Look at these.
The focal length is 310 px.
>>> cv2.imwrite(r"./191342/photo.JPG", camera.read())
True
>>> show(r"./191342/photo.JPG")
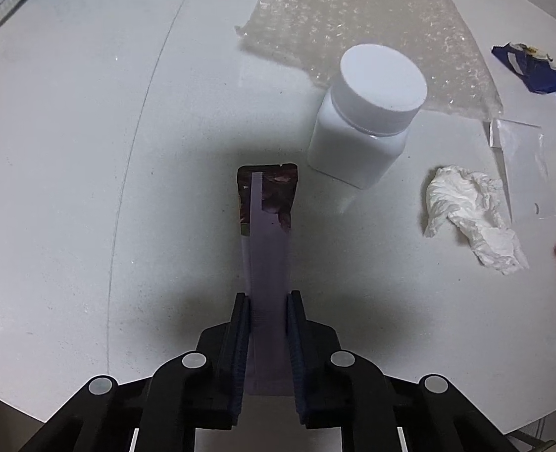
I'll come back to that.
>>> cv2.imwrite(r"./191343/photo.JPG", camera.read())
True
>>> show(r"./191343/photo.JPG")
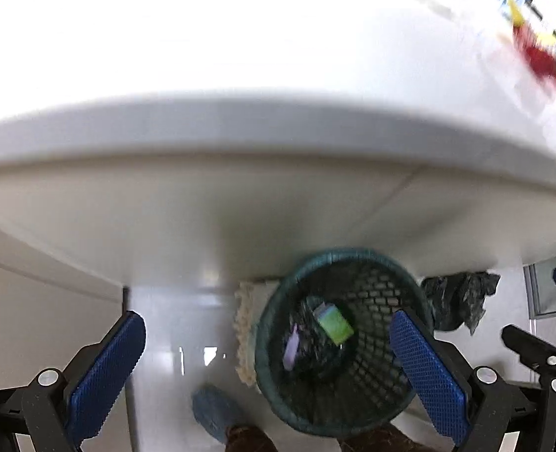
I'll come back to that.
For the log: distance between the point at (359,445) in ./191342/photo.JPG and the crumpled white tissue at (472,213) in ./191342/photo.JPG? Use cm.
Approx. 14.3 centimetres.
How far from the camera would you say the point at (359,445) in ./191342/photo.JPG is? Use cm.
Approx. 5.0 centimetres.
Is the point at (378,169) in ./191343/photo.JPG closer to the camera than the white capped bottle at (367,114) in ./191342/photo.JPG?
No.
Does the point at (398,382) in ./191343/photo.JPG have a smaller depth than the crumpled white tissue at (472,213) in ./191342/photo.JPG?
No.
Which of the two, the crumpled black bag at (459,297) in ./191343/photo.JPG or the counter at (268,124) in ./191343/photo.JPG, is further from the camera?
The crumpled black bag.
